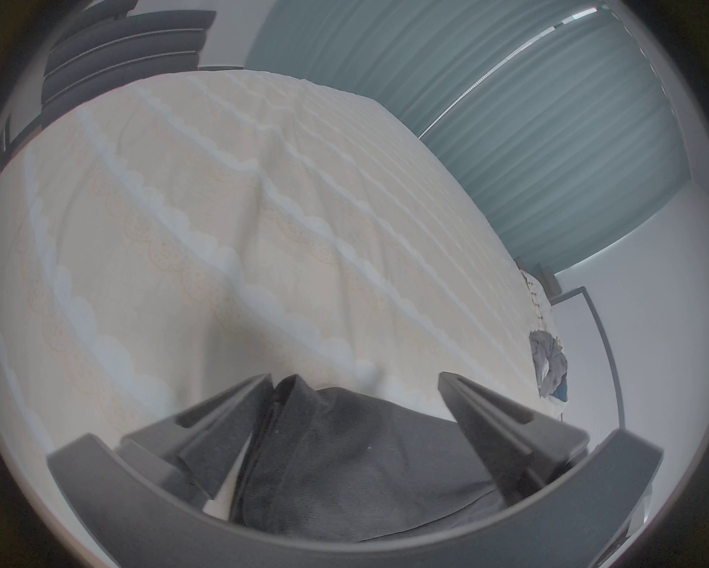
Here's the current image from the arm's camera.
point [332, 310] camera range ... 13 cm.
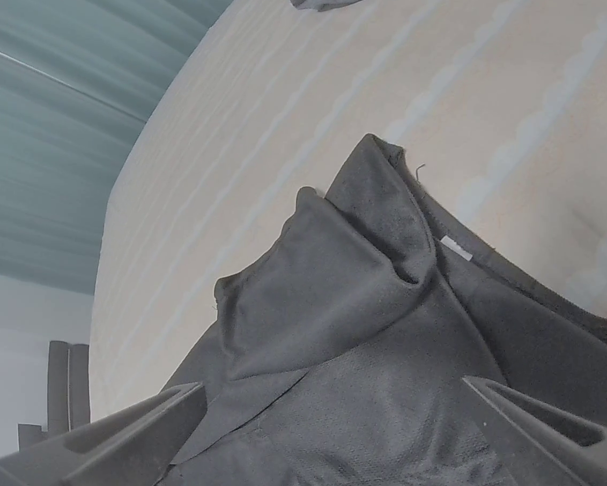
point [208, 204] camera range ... 37 cm.
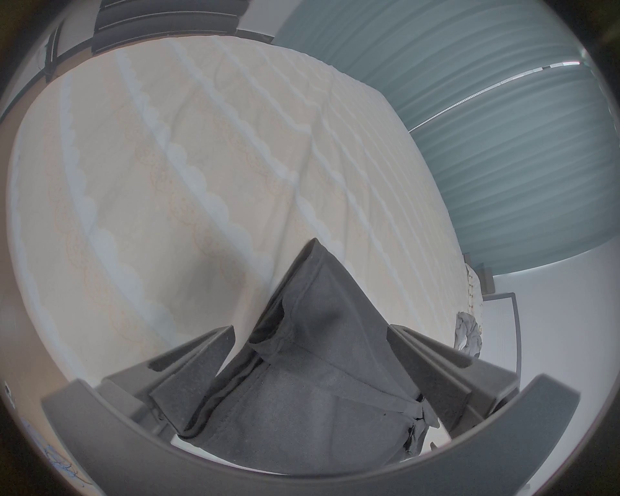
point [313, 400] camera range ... 11 cm.
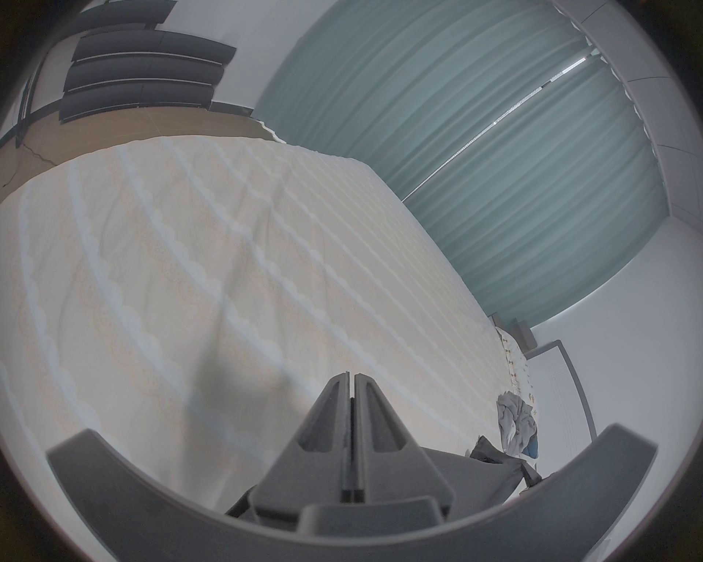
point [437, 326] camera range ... 46 cm.
